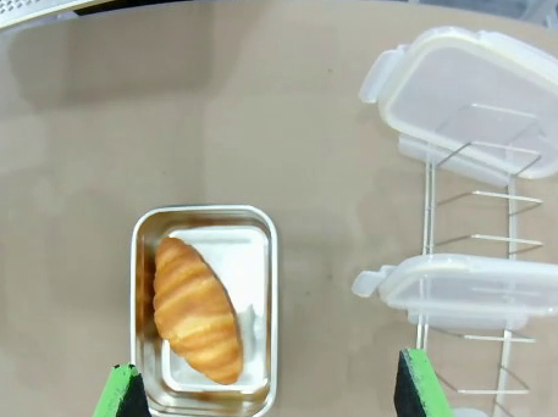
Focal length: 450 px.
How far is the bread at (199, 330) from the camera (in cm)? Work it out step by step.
True size ≈ 14.0 cm
Edge pixels: (166, 238), (218, 381)
Apparent size = √((218 - 166)² + (381 - 238)²) = 152 px
Distance = focal length · true size / apparent size = 450 · 14.0 / 152 = 41.4 cm
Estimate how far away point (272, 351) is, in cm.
37.8
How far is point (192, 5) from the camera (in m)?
0.44
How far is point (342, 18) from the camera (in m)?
0.42
